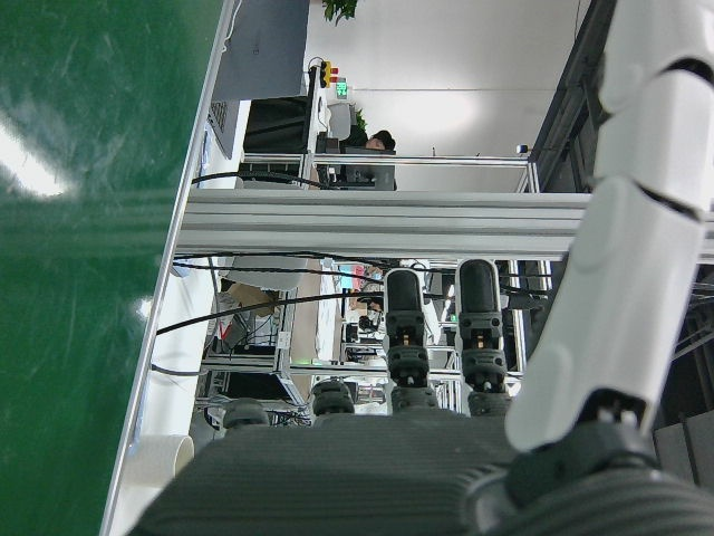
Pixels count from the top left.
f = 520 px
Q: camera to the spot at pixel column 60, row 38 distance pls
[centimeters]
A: Roughly 21 centimeters from the viewpoint.
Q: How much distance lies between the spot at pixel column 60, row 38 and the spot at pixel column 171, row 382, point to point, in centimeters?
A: That's roughly 90 centimeters.
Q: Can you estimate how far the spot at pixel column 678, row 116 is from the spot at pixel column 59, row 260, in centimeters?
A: About 23 centimeters.
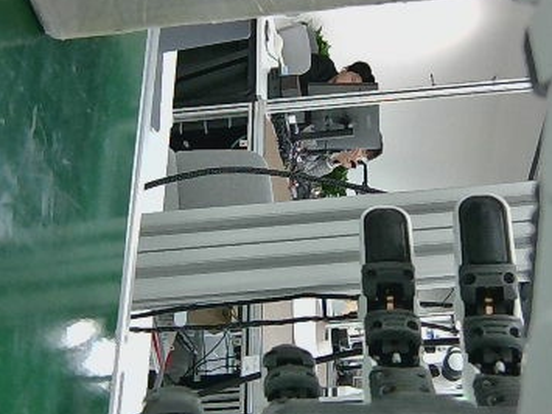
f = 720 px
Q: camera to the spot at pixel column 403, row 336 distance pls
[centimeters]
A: Roughly 22 centimeters from the viewpoint.
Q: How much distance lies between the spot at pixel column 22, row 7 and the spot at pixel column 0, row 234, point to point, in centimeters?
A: That's roughly 8 centimeters.
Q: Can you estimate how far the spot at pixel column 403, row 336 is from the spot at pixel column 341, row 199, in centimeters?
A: About 27 centimeters.
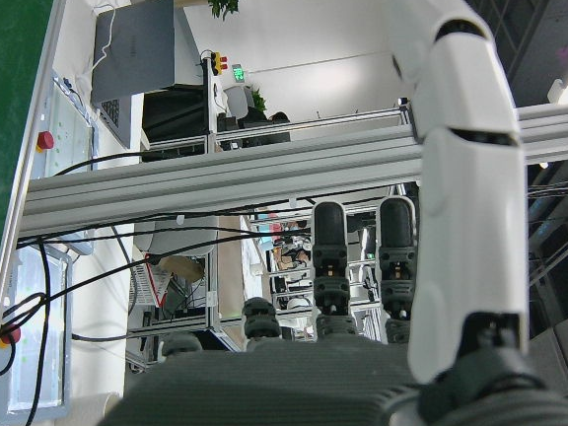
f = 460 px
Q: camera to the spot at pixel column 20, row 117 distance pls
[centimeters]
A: Roughly 39 centimeters from the viewpoint.
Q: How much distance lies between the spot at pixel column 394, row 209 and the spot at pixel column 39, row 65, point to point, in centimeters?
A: That's roughly 38 centimeters.
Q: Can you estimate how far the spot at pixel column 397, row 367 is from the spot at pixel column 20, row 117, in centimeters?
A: About 40 centimeters.
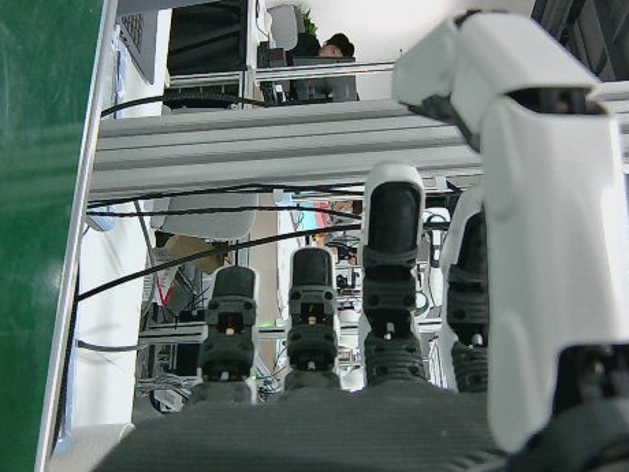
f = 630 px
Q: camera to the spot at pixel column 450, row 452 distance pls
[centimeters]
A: Roughly 15 centimeters from the viewpoint.
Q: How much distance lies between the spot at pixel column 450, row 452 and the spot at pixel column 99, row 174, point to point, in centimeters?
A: That's roughly 43 centimeters.
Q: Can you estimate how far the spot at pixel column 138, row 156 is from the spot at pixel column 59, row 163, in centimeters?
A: About 19 centimeters.
